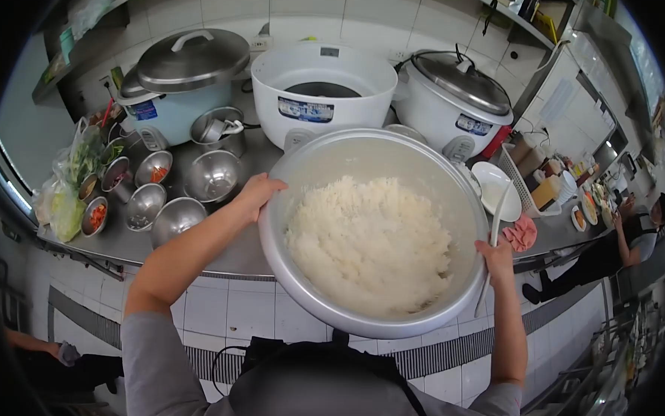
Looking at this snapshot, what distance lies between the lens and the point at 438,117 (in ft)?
2.078

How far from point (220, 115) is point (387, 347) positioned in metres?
1.453

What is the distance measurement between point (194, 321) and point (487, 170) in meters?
1.695

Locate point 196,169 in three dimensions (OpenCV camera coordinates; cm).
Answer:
(-38.0, -10.8, 55.7)

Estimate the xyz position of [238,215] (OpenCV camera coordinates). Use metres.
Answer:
(-0.142, 0.010, 0.329)

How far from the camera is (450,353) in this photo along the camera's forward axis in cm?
119.2

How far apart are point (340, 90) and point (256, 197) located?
0.592 meters

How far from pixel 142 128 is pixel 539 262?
9.444ft

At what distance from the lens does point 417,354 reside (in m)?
1.185

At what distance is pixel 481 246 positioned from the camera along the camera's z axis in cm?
36.4

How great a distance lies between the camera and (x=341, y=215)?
1.819 feet

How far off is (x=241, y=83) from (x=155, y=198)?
641 millimetres

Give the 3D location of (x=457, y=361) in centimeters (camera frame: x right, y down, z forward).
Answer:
(87.2, 107.4, 116.3)

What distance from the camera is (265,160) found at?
0.795 m

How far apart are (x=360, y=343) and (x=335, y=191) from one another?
104.9 cm

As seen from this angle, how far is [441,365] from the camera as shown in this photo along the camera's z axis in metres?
1.152

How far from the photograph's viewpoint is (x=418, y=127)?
0.715 meters

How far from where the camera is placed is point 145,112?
485mm
